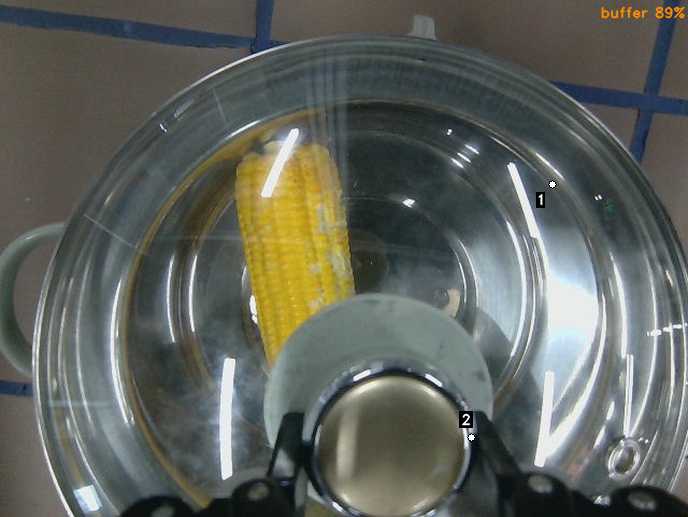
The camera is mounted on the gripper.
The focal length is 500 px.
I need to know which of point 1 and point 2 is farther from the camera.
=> point 1
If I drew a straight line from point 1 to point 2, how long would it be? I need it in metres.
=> around 0.120 m
